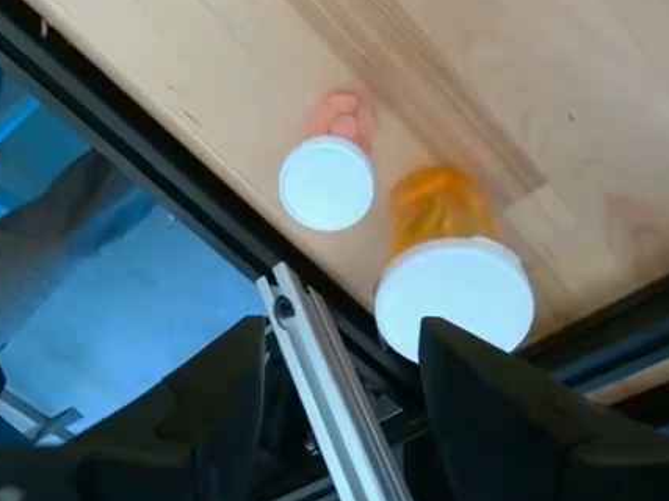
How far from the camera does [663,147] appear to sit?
183 mm

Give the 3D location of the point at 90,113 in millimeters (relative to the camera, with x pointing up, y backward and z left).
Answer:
(56, -199, 100)

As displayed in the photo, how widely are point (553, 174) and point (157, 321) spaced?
1254mm

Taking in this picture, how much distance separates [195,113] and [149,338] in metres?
1.258

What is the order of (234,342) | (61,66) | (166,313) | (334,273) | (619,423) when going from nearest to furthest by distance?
(619,423) → (234,342) → (61,66) → (334,273) → (166,313)

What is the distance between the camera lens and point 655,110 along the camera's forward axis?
176mm

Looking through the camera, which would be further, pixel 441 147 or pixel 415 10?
pixel 441 147

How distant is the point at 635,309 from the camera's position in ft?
0.682

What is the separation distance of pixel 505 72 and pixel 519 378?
0.430 ft

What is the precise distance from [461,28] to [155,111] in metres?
0.119

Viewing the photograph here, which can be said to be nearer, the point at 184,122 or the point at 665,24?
the point at 665,24

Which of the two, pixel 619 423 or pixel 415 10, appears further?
pixel 415 10

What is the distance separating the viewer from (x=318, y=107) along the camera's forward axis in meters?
0.189

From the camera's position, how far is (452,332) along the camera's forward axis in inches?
3.77

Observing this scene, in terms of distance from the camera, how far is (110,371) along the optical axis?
1.435 metres

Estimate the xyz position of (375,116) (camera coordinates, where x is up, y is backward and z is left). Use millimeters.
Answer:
(50, -189, -15)

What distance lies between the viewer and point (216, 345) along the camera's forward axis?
8.5 centimetres

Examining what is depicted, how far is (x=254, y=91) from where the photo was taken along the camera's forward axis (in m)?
0.189

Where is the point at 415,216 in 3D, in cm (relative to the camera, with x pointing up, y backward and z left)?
(1.2, -17.5, -2.7)

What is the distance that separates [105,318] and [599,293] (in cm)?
133.1

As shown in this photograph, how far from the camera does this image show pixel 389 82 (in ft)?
0.596

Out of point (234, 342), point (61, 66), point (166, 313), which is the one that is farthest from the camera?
point (166, 313)
